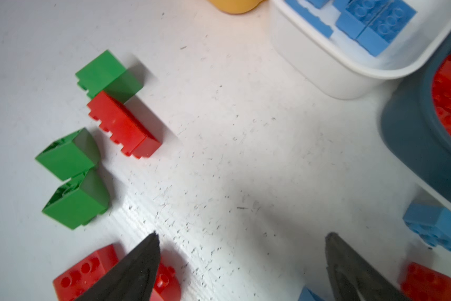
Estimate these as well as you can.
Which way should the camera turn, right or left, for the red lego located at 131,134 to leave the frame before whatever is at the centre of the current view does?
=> Right.
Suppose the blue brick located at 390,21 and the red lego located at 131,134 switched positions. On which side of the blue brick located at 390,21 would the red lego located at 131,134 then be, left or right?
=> Right.
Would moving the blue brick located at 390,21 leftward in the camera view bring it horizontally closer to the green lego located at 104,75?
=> Yes.
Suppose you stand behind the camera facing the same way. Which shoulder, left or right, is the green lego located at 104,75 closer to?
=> Left.
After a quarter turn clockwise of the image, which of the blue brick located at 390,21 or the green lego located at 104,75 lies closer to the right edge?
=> The blue brick.
